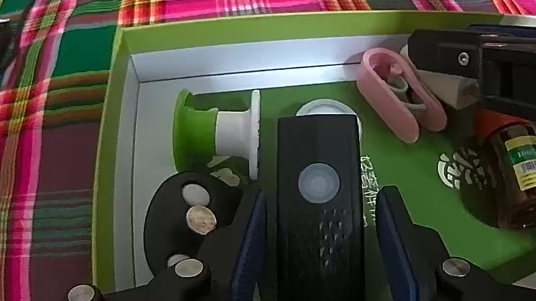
<question>Hey, can you tell me if the pink clip is narrower than 60 millimetres? Reply YES or NO.</question>
<answer>YES</answer>
<question>Move the pink clip, not the camera: which way, horizontally, gets it centred in the image?</question>
<answer>Left</answer>
<question>Looking at the picture, would you say the pink clip is left or right of the brown bottle?</question>
<answer>Left</answer>
